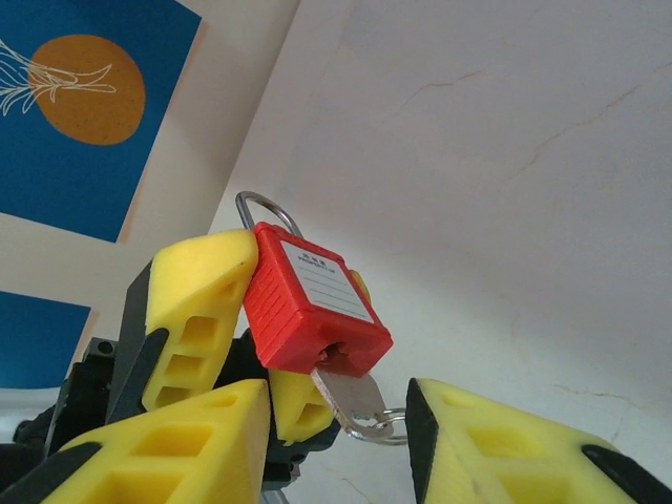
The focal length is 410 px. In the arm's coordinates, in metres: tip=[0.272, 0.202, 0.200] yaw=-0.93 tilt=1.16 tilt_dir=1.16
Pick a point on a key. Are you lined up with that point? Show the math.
Key: pixel (352, 397)
Where the gripper would land if lowered vertically: (619, 430)
Gap right in the picture ≈ -0.012 m
Gap up in the picture ≈ 0.002 m
Picture right, in the arm's axes = (cos(yaw), sin(yaw)) = (cos(-0.93), sin(-0.93)) = (0.598, -0.802)
Picture up, in the arm's axes = (-sin(yaw), cos(yaw)) = (0.802, 0.598)
Move = gap right × picture right + gap up × picture up = -0.012 × (0.598, -0.802) + 0.002 × (0.802, 0.598) = (-0.006, 0.011) m
New position = tip + move = (0.272, 0.202) + (-0.006, 0.011) = (0.266, 0.213) m
Length of the move = √((-0.006)² + 0.011²) = 0.013 m
Lined up (within 0.02 m)? 0.013 < 0.02, so yes
